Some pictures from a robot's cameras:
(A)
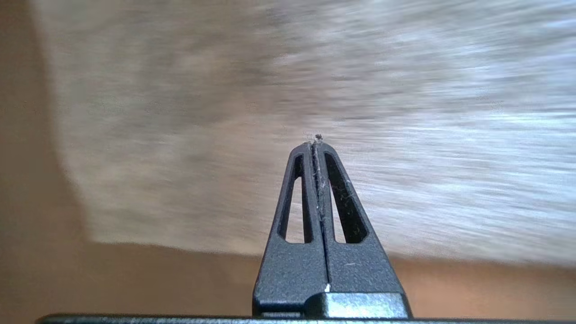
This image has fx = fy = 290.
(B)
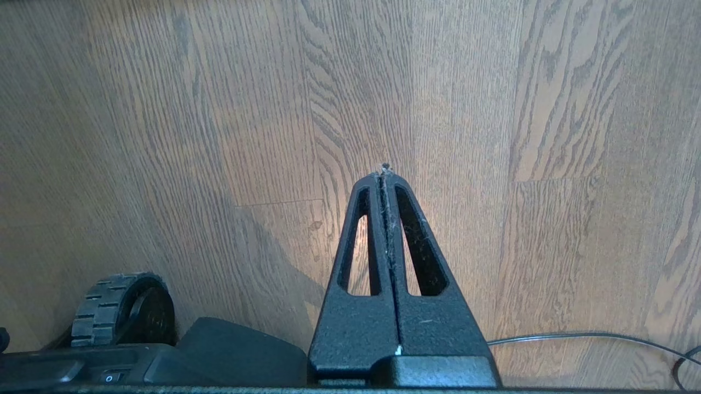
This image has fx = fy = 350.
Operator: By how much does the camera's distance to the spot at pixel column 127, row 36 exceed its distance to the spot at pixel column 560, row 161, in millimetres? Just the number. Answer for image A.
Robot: 113
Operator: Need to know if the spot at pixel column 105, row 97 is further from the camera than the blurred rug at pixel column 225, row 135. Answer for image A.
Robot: yep
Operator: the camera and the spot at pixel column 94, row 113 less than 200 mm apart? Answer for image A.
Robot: nope
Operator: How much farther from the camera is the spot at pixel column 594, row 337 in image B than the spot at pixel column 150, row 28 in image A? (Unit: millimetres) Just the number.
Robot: 297
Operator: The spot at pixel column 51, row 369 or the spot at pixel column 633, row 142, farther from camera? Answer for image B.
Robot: spot at pixel column 633, row 142
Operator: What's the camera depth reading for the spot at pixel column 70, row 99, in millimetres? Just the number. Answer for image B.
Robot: 422
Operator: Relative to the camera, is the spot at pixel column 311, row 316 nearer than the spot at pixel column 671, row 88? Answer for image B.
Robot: nope
